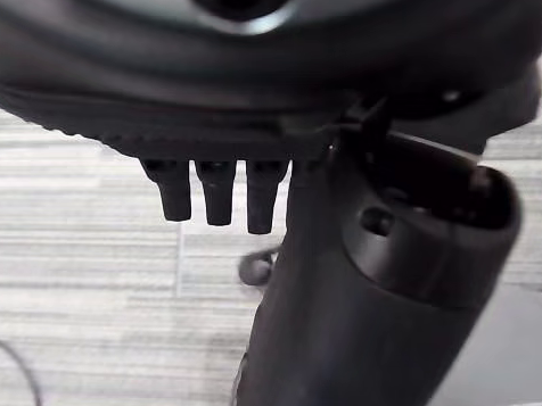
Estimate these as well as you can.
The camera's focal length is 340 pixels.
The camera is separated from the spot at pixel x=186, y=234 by 63.5 cm.
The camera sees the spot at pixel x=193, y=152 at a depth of 7.9 cm.
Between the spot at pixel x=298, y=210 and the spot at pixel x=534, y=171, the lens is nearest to the spot at pixel x=298, y=210.
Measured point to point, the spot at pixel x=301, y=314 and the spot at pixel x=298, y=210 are 2.6 cm apart.
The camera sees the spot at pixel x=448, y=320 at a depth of 6.6 cm.
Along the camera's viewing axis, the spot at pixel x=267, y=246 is 62.1 cm out.
